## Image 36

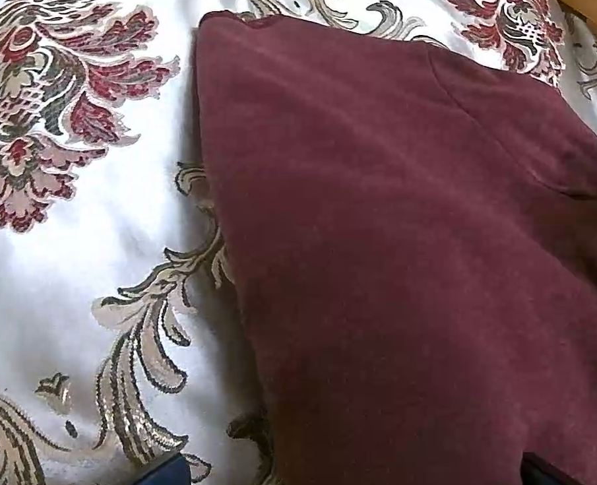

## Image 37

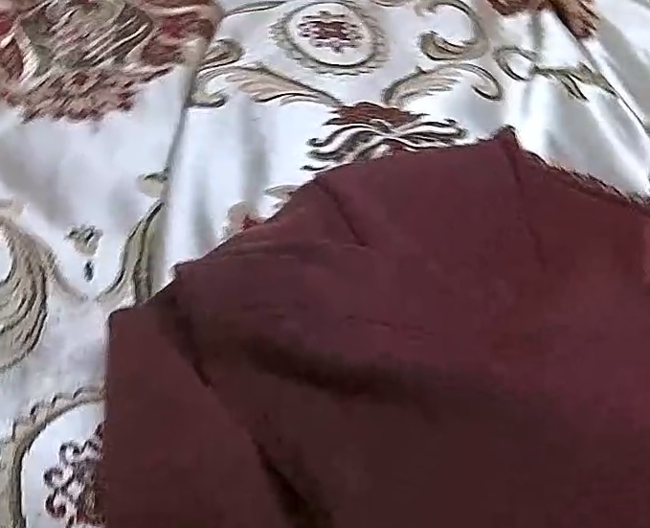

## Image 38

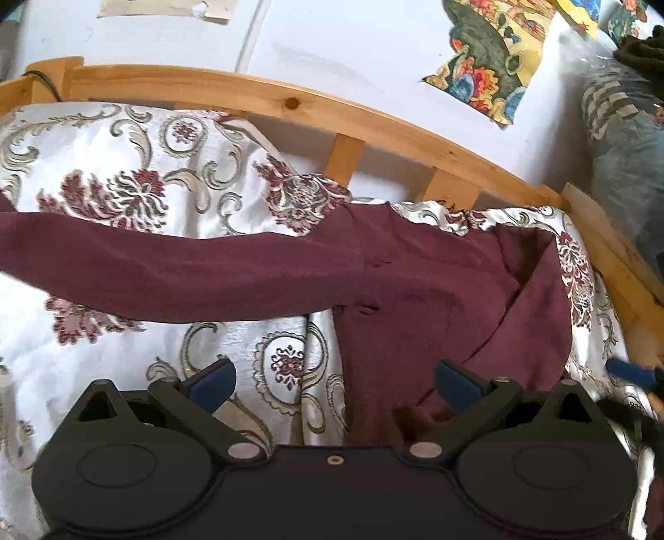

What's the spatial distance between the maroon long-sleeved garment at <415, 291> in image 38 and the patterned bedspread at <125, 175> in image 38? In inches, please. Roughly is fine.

14

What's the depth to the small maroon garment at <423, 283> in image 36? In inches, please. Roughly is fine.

6

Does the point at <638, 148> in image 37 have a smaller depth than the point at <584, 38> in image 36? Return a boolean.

True

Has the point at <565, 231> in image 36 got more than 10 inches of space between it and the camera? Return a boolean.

False

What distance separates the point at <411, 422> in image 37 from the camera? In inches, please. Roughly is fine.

7

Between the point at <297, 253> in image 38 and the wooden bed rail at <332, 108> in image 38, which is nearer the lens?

point at <297, 253> in image 38

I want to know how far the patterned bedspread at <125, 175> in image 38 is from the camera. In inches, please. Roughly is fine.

10

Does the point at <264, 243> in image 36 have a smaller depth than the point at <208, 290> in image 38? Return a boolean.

True

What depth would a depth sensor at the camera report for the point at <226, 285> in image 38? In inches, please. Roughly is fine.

11

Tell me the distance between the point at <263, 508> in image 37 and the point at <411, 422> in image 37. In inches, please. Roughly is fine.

2

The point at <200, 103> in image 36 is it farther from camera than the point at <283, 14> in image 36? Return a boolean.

False

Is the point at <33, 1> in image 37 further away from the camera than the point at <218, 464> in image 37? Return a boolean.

True

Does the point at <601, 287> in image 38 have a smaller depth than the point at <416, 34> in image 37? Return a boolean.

False

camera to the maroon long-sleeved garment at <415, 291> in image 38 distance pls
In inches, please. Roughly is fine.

14

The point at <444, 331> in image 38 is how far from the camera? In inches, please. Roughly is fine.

13

